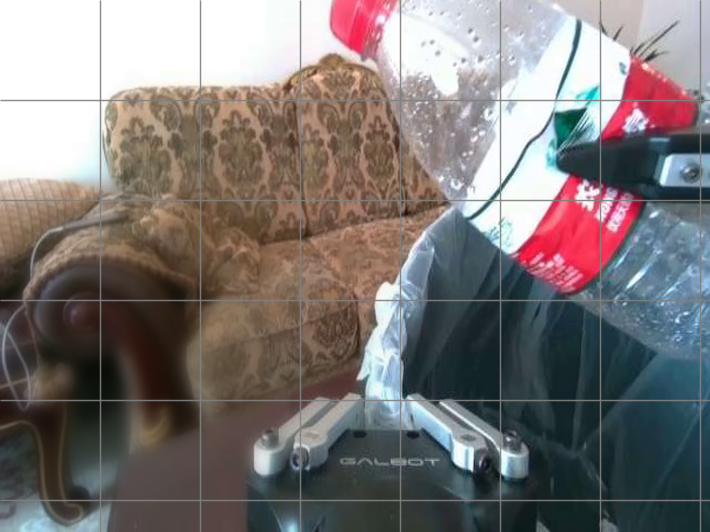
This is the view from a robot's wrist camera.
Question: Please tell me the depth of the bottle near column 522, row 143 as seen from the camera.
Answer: The bottle near column 522, row 143 appears at a camera distance of 0.17 meters.

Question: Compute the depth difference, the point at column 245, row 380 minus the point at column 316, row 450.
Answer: The front-to-back separation from the point at column 316, row 450 back to the point at column 245, row 380 is 0.93 meters.

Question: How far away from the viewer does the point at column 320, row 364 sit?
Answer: Judging by eye, the point at column 320, row 364 is 1.17 meters from the camera.

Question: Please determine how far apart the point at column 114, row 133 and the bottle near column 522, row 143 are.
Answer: A string stretched from the point at column 114, row 133 to the bottle near column 522, row 143 would measure 1.60 meters.

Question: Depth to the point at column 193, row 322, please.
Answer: The distance between the camera and the point at column 193, row 322 comes out to 1.10 meters.

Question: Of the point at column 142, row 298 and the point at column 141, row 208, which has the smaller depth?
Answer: Out of the point at column 142, row 298 and the point at column 141, row 208, closest to the camera is the point at column 142, row 298.

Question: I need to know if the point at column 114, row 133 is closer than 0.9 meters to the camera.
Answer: No

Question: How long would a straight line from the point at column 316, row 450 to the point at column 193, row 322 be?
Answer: The Euclidean distance from the point at column 316, row 450 to the point at column 193, row 322 measures 1.07 meters.

